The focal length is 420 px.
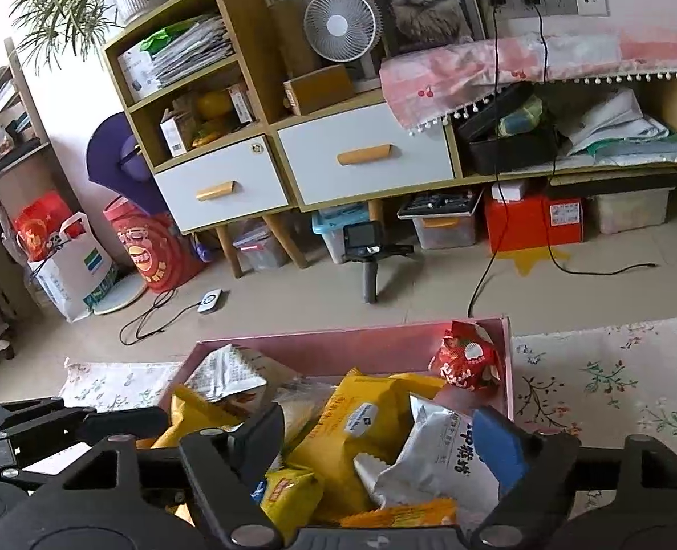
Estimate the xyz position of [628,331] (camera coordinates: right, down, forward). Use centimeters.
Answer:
(20.9, 3.8, 25.4)

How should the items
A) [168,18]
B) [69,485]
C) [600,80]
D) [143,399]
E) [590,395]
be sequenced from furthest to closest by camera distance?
[168,18] → [600,80] → [143,399] → [590,395] → [69,485]

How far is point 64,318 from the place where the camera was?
1573 mm

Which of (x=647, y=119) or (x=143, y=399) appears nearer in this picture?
(x=143, y=399)

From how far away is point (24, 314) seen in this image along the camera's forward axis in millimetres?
1792

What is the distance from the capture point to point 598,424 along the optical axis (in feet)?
0.682

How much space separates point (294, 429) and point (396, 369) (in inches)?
3.41

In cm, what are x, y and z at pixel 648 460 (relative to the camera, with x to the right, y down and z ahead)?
(6.5, 3.8, 6.5)

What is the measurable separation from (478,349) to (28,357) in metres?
1.875

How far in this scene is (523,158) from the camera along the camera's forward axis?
788mm

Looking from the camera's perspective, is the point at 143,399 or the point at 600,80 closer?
the point at 143,399

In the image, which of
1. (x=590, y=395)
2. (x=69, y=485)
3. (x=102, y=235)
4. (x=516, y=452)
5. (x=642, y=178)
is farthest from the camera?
(x=102, y=235)

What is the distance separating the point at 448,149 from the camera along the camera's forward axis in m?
0.836

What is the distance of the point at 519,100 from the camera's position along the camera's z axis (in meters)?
0.722

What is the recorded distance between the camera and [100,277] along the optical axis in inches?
58.99

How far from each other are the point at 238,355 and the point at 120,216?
1.158 meters

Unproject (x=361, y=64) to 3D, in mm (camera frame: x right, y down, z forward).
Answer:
(46, -512, 939)

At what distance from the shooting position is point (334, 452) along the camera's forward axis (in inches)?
7.96

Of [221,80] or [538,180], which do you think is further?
[221,80]

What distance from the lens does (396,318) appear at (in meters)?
0.869

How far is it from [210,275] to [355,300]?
56.8 cm

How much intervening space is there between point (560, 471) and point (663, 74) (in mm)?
899

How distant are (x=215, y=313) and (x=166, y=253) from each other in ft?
1.078
